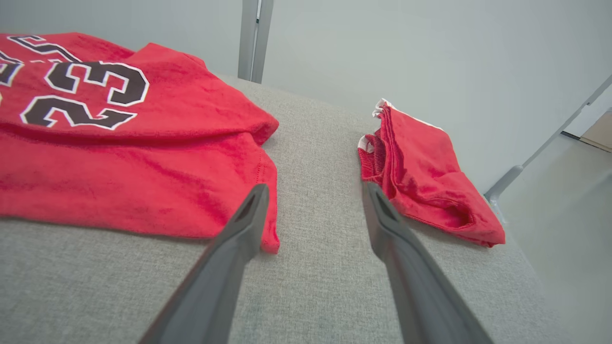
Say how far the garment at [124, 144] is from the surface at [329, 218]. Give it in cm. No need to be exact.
about 19 cm

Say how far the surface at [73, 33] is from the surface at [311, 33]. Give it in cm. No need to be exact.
about 47 cm

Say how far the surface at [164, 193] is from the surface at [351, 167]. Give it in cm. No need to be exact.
about 19 cm

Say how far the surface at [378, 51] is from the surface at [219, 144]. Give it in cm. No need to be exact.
about 54 cm

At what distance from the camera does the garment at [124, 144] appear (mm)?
about 195 mm

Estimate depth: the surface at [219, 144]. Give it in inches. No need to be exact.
about 9 in

